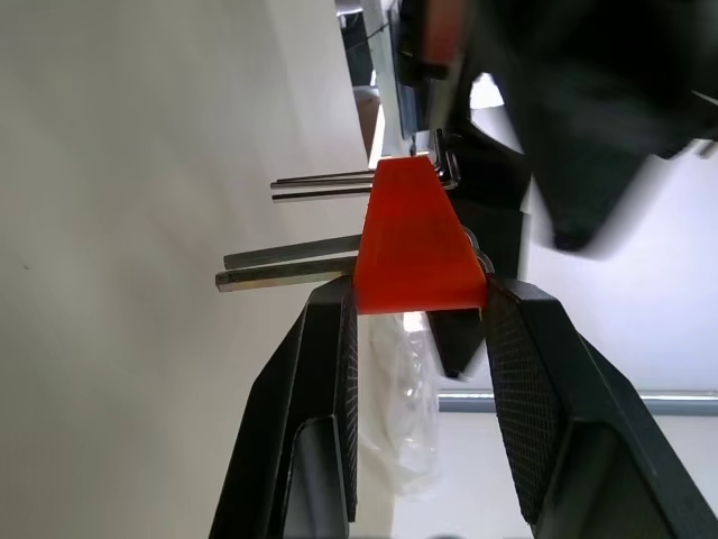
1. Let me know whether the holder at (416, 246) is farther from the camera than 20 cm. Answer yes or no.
no
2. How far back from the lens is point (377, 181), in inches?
Roughly 5.0 in.
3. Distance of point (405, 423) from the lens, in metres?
The depth is 0.596 m.
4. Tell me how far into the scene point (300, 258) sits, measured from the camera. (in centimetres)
The depth is 11.2 cm.
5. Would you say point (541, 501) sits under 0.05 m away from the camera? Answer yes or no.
no
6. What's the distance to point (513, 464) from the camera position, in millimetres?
I'd estimate 77 mm.
